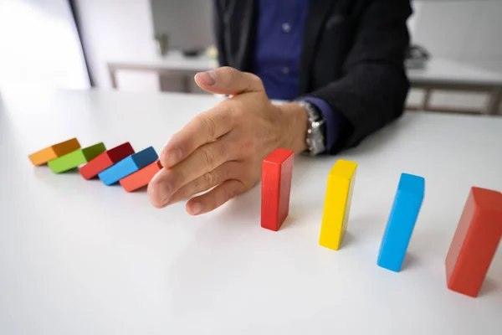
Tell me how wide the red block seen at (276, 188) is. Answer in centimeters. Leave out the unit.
2.5
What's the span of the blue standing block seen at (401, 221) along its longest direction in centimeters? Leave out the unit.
7.3
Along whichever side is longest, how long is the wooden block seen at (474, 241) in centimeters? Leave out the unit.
7.6
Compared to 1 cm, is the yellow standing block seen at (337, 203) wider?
yes
